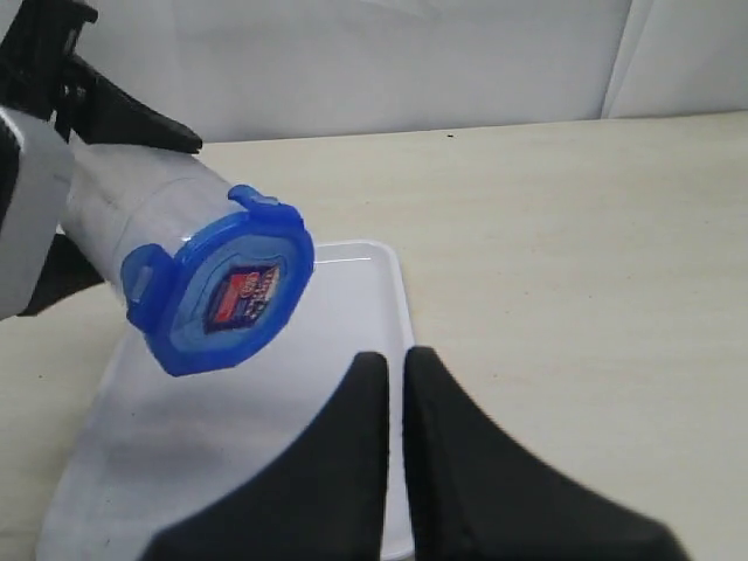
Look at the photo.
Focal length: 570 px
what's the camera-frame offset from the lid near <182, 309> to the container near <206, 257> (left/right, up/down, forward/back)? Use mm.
10 millimeters to the right, 18 millimeters up, 6 millimeters back

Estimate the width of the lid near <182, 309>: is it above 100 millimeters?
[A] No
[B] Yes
A

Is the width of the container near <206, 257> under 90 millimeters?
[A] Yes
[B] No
A

